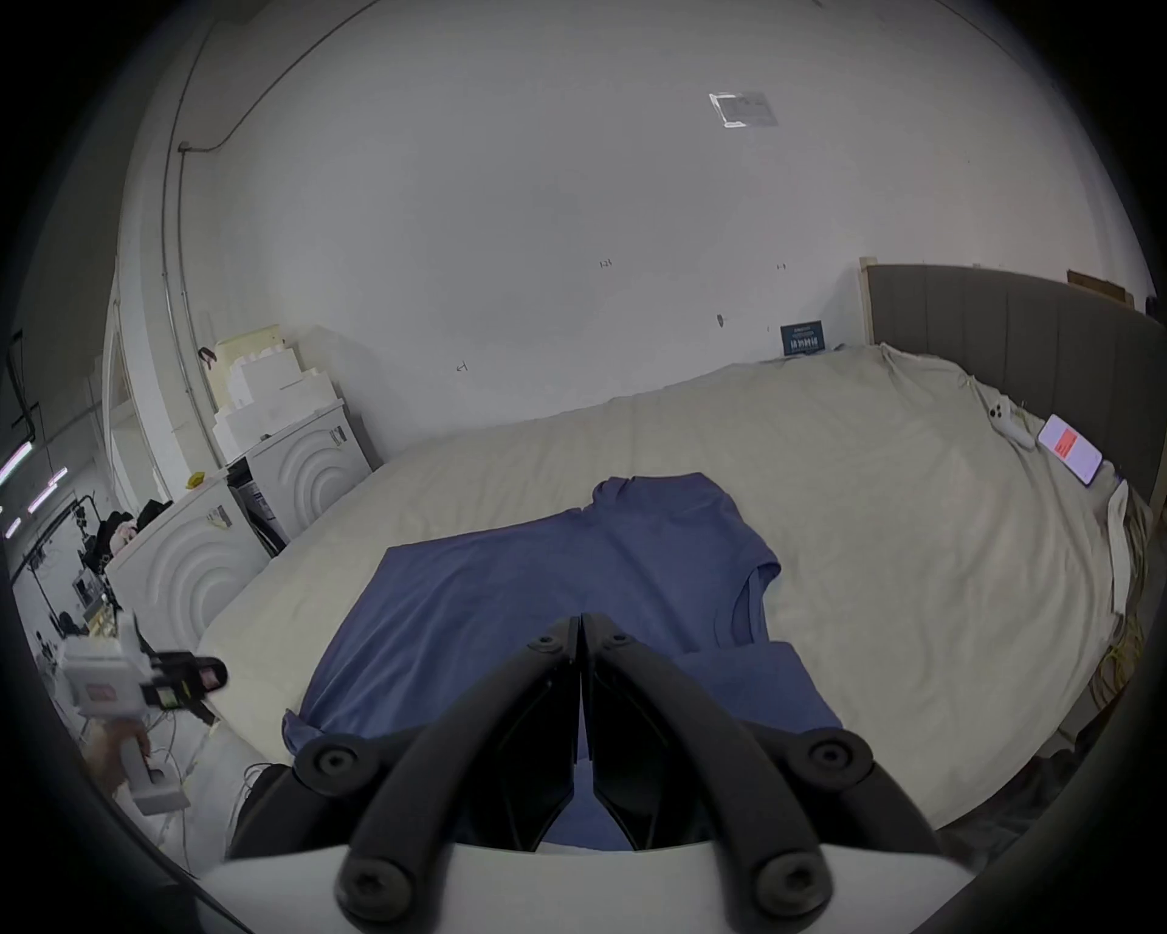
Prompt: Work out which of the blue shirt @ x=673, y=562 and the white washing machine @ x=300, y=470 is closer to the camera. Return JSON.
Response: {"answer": "blue shirt"}

